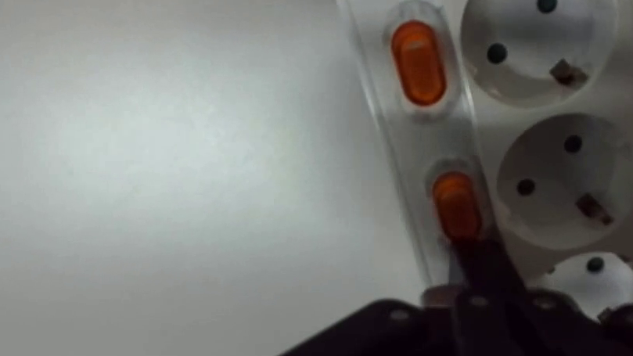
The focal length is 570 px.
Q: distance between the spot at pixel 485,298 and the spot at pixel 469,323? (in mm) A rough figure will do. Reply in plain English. Straight-line distance, the spot at pixel 485,298 to the spot at pixel 469,323: 14 mm.
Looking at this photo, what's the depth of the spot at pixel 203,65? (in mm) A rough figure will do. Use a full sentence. The range from the camera to the spot at pixel 203,65 is 199 mm.
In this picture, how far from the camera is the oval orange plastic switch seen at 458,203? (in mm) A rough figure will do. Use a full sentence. Seen from the camera, the oval orange plastic switch seen at 458,203 lies at a depth of 159 mm.
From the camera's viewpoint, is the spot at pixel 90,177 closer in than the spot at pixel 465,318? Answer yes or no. No
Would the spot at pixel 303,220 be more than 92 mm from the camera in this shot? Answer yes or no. Yes
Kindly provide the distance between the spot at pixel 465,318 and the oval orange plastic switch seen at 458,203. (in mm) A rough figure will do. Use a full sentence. As the crow flies, the spot at pixel 465,318 to the oval orange plastic switch seen at 458,203 is 51 mm.
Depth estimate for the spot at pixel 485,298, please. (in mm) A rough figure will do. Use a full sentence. Along the camera's viewing axis, the spot at pixel 485,298 is 124 mm out.
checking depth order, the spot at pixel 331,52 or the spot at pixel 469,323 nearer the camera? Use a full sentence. Out of the spot at pixel 331,52 and the spot at pixel 469,323, closest to the camera is the spot at pixel 469,323.
